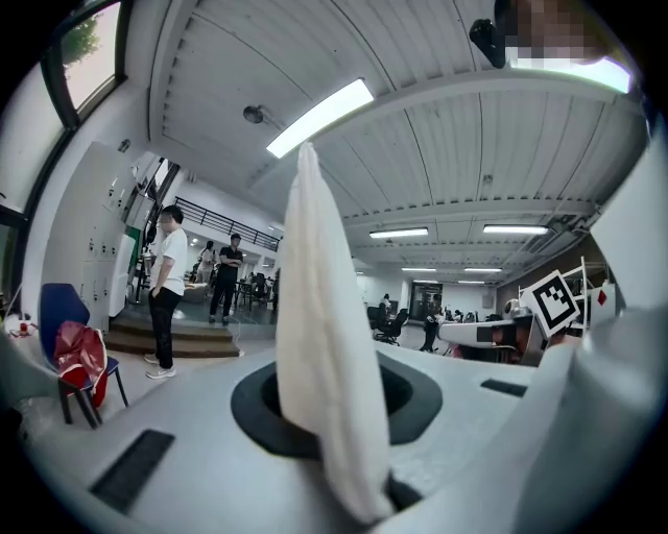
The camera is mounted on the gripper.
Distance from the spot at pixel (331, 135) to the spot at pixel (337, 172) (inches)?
The distance of the spot at pixel (337, 172) from the spot at pixel (331, 135) is about 31.3 in.
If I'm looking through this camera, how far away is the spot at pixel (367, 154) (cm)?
From the lens, the spot at pixel (367, 154) is about 170.4 cm away.
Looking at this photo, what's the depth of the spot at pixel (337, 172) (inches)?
From the lens, the spot at pixel (337, 172) is about 82.9 in away.
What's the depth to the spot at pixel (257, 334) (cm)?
The depth of the spot at pixel (257, 334) is 272.1 cm.
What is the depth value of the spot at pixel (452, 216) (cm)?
The spot at pixel (452, 216) is at a depth of 223.7 cm.
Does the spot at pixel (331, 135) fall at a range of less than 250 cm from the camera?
Yes
